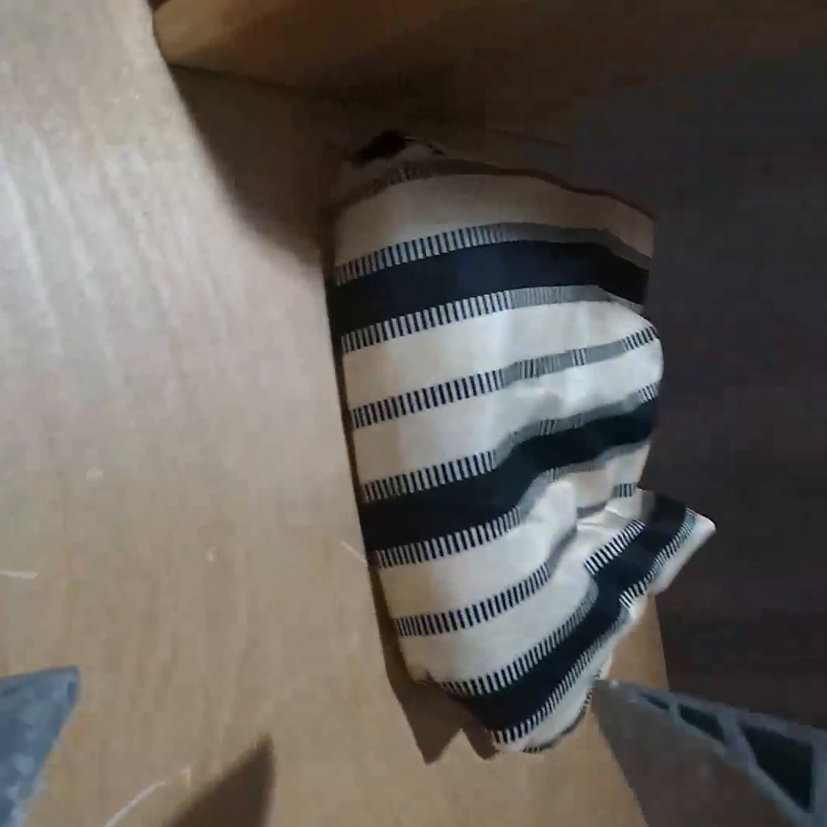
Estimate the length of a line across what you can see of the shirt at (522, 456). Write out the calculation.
Physical size ≈ 17.7 cm
Edge pixels: (461, 148), (576, 726)
Size in the image = √((576 − 461)² + (726 − 148)²) = 589 px
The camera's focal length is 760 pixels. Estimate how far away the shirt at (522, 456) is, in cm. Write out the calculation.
Depth = focal length × physical size ÷ size in the image = 760 × 17.7 ÷ 589 = 22.8 cm
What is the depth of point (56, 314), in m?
0.135
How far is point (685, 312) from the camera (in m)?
0.897
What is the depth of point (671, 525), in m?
0.292
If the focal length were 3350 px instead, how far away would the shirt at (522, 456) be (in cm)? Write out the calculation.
Depth = focal length × physical size ÷ size in the image = 3350 × 17.7 ÷ 589 = 100.7 cm
